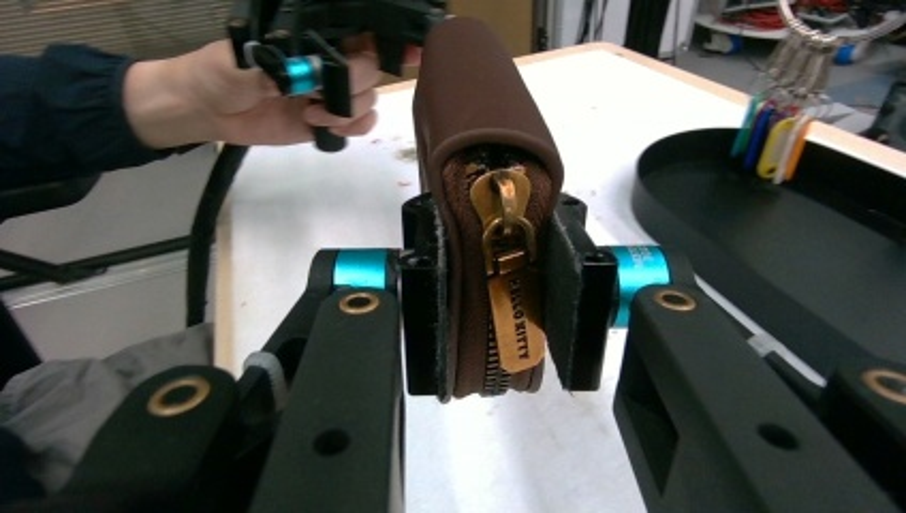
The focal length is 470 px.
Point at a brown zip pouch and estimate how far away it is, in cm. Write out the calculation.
Location: (488, 157)
Endpoints: (439, 210), (556, 197)
Size in the image = √((556 − 439)² + (210 − 197)²) = 118 px
Physical size ≈ 2.5 cm
Depth = focal length × physical size ÷ size in the image = 470 × 2.5 ÷ 118 = 10.0 cm
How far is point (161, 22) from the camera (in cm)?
181.8
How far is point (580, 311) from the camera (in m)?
0.085
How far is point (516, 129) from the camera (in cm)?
9.3
